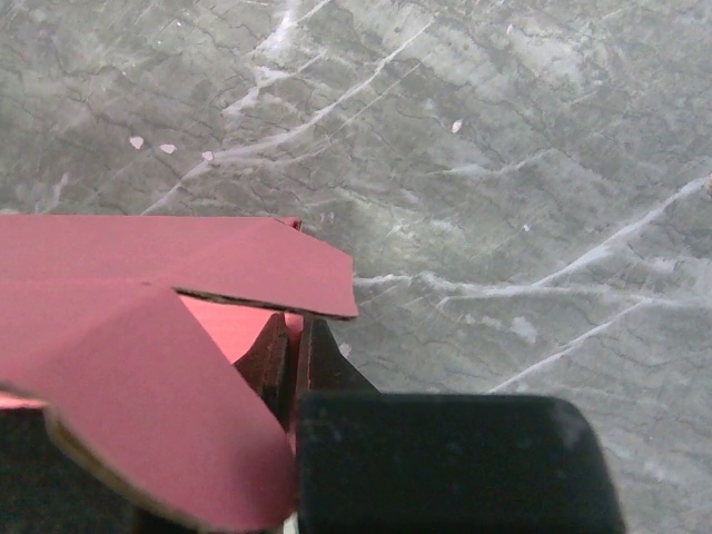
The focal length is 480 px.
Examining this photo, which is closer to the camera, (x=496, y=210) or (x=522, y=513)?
(x=522, y=513)

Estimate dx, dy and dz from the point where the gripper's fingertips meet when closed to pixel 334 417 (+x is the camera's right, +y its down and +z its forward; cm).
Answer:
(1.5, -0.8, -11.5)

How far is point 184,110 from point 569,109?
11.0 cm

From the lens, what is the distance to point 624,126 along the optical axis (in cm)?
13.3

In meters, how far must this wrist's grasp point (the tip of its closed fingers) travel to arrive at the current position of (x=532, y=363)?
0.070

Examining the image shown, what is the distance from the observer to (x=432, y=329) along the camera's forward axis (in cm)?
15.0

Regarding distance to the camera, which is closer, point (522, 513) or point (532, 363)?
point (522, 513)

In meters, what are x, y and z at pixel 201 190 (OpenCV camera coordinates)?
(-0.049, -0.024, 0.149)

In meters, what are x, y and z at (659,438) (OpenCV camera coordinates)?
(0.090, 0.051, 0.149)

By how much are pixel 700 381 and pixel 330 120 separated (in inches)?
5.10

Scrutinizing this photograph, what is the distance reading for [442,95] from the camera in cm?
13.6

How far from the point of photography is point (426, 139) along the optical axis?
5.45 inches

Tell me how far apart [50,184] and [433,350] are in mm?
137

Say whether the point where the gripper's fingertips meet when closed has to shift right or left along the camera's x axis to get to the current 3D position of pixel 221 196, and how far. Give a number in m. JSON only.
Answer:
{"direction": "left", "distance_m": 0.025}

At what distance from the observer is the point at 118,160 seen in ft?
0.490

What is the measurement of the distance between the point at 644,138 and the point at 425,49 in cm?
6.3

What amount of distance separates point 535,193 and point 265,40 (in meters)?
0.088

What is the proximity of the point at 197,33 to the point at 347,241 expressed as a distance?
7.6 centimetres

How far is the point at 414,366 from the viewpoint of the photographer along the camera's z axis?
0.153 m

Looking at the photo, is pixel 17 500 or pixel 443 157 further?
pixel 443 157

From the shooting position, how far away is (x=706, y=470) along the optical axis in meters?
0.150

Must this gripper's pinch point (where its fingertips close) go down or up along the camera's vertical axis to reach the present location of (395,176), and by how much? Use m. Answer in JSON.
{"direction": "up", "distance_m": 0.044}

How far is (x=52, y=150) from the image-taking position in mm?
151

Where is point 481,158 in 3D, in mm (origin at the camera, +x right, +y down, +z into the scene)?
(35, -30, 138)

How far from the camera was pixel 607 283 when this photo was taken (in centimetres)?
14.2
